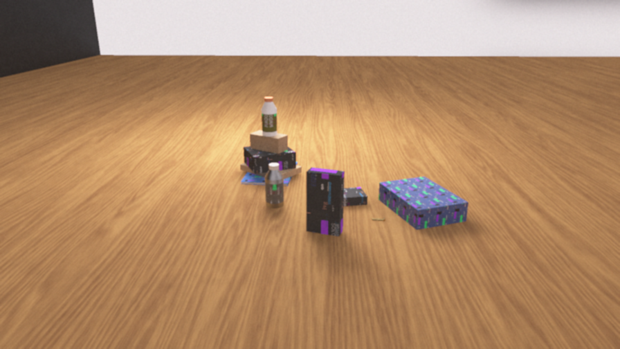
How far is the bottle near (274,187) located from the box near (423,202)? 0.44 metres
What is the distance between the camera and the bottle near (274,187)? 1.43 metres
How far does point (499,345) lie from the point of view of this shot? 0.87 metres
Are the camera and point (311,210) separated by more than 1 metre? yes
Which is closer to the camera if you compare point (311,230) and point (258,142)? point (311,230)
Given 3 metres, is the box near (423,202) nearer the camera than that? yes
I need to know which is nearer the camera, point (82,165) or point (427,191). point (427,191)
